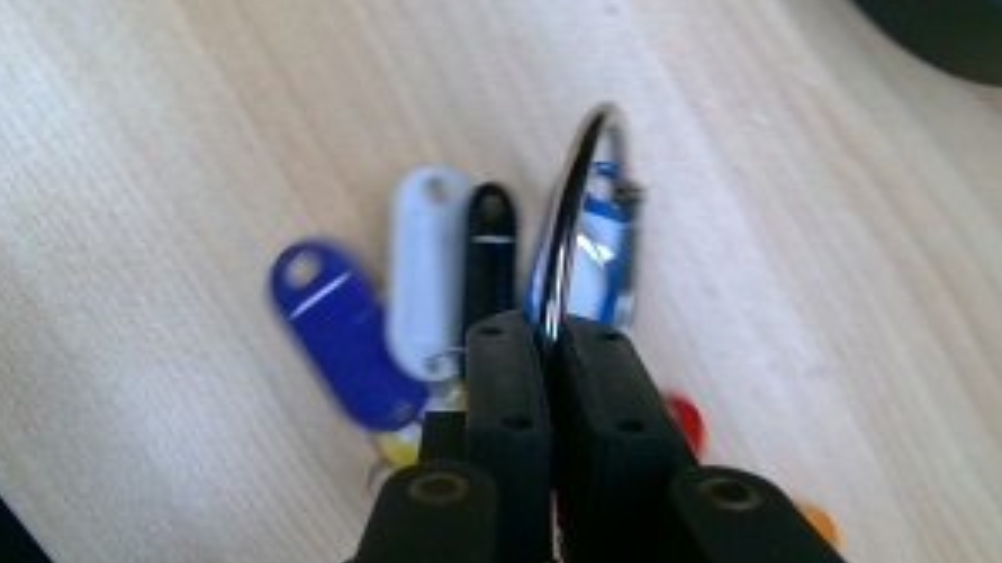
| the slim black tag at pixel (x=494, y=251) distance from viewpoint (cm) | 16 |
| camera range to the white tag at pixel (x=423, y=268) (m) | 0.16 |
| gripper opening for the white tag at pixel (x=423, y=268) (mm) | 16 |
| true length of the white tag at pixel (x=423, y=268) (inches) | 2 |
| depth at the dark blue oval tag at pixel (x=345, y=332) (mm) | 160 |
